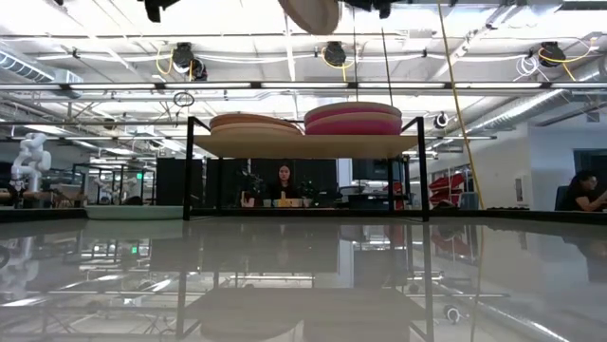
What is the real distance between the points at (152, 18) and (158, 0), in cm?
4.4
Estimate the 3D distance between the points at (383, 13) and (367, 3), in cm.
4.8
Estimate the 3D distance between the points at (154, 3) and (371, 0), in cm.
37.8
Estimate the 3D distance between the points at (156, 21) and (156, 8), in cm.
2.7
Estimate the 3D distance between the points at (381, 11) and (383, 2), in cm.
4.7
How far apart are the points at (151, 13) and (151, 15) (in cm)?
0.6
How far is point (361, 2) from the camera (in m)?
0.55
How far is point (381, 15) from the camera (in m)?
0.60
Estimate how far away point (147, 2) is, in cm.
52.6
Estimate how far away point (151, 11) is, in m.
0.53
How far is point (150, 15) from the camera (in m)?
0.54
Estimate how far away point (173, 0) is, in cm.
51.2
